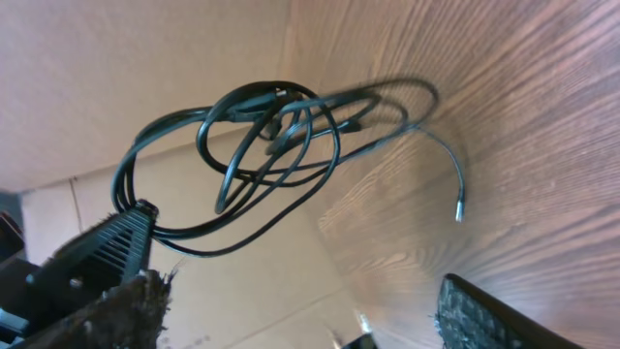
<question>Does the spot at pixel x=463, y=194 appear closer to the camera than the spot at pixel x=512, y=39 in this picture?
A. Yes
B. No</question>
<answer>B</answer>
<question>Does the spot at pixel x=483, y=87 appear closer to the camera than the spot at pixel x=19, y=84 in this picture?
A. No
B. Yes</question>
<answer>B</answer>
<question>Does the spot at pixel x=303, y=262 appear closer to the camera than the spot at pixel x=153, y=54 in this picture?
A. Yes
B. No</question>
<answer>B</answer>
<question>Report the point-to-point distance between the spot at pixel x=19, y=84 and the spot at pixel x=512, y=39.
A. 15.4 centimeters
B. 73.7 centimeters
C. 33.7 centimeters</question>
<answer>B</answer>
